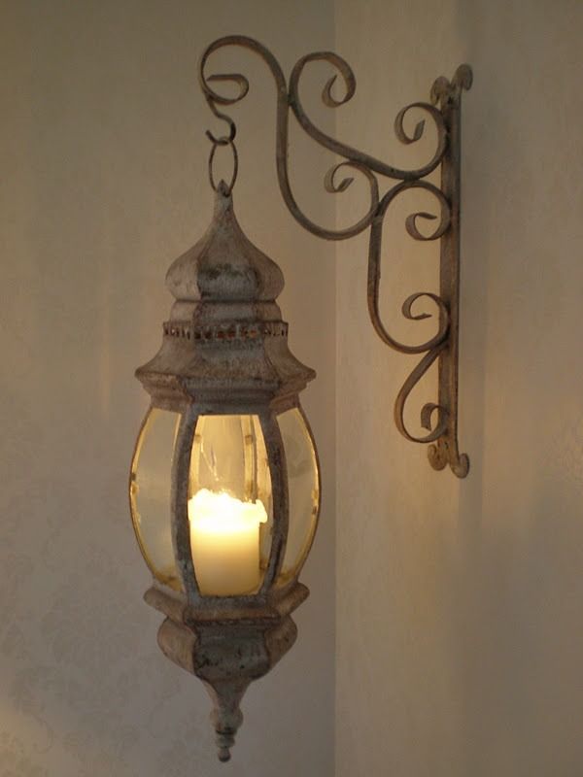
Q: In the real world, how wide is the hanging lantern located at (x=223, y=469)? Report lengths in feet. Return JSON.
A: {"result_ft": 0.6}
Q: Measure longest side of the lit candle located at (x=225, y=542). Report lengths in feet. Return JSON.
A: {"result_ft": 0.3}
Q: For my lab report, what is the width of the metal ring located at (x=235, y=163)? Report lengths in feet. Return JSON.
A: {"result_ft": 0.1}
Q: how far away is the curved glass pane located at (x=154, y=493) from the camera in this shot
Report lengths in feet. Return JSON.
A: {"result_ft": 4.1}
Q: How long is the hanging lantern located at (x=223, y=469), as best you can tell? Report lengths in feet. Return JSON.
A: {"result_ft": 1.7}
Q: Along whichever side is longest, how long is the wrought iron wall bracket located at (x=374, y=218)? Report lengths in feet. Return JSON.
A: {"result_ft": 1.5}
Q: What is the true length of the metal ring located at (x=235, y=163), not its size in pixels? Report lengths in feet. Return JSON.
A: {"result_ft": 0.2}
